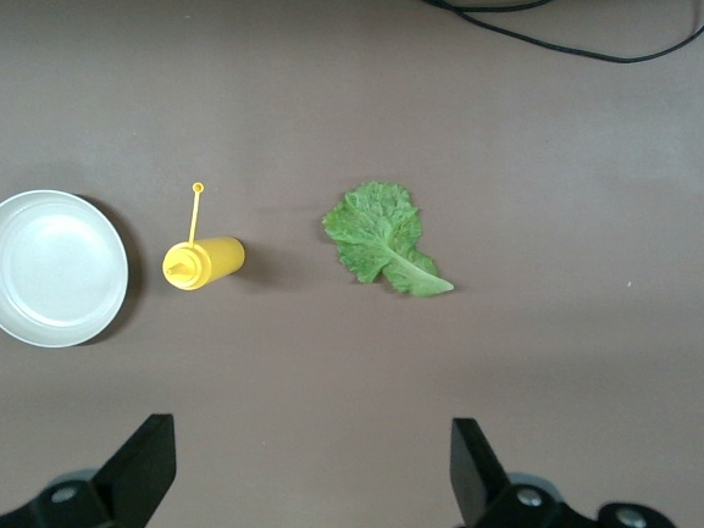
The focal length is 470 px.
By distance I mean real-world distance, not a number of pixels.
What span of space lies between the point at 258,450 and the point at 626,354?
492 mm

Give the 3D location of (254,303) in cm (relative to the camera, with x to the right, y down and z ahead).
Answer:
(-12.5, 5.0, 60.5)

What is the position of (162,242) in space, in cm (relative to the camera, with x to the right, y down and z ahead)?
(-24.1, -2.8, 59.9)

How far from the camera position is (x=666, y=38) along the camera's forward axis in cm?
56.3

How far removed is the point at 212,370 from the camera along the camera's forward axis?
0.615 m

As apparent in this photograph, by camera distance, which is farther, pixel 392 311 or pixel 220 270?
pixel 392 311

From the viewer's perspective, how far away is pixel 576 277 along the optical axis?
1.947ft

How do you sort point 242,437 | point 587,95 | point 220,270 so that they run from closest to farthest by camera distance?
1. point 220,270
2. point 587,95
3. point 242,437

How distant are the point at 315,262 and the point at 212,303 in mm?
142

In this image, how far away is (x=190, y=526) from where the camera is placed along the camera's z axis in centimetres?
63.7

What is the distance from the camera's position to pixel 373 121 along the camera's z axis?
0.579 meters

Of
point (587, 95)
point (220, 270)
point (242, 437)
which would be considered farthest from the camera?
point (242, 437)

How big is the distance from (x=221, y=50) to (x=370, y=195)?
0.256m

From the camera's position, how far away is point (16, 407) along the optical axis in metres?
0.625

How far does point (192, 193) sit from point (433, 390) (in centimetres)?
39.8

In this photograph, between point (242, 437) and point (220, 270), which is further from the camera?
point (242, 437)

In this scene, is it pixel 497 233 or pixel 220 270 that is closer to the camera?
pixel 220 270

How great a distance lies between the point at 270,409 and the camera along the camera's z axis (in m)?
0.619

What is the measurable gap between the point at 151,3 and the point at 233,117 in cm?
17.2

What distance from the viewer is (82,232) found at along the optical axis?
1.942ft

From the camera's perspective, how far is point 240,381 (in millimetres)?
616

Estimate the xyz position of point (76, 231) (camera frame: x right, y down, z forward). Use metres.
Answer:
(-0.350, -0.042, 0.592)

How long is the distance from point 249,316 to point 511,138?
0.397 m
